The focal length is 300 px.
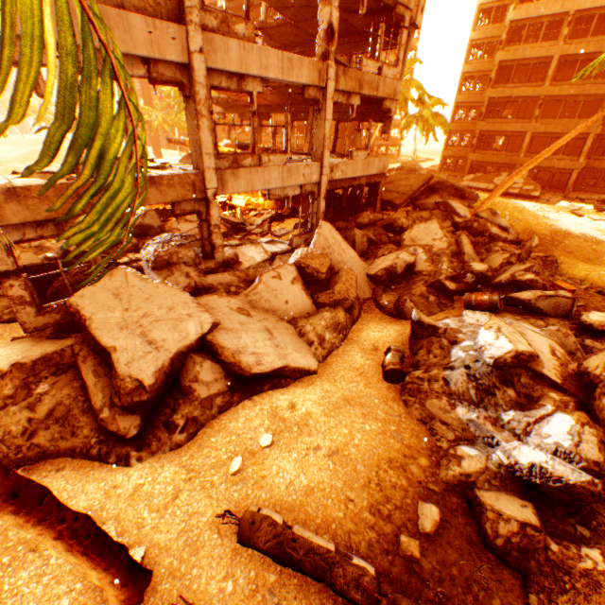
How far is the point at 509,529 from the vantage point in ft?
15.0

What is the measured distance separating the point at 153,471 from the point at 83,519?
2184mm

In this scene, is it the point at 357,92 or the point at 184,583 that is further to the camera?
the point at 357,92

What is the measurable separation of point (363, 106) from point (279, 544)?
17.5 metres

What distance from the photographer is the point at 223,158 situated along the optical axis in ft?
28.4

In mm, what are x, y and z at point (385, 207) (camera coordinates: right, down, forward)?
(4965, -5702, 18156)

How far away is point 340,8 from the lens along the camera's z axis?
12.7m

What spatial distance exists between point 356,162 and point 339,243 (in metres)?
4.29

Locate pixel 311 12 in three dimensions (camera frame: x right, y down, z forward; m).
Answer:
(0.39, -12.63, 13.19)

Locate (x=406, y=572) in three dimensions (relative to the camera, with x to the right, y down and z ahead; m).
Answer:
(1.45, 3.74, 4.19)

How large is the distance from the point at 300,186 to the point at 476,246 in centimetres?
725

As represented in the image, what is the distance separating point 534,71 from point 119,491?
52.8 metres

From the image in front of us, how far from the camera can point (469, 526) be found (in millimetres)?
4895

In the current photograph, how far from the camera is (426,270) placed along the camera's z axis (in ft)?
35.6

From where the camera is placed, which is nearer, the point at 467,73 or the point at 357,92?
the point at 357,92

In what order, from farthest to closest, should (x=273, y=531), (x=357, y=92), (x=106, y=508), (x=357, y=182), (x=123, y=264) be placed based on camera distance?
(x=357, y=182) → (x=357, y=92) → (x=123, y=264) → (x=106, y=508) → (x=273, y=531)

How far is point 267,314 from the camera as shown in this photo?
8.52 m

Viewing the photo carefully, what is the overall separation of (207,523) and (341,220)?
1172 cm

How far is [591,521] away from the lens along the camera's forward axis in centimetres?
479

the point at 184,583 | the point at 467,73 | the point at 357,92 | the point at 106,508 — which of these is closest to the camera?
the point at 184,583

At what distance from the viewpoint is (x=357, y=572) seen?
356cm

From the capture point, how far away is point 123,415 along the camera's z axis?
5512mm

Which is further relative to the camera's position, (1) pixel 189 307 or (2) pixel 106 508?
(1) pixel 189 307
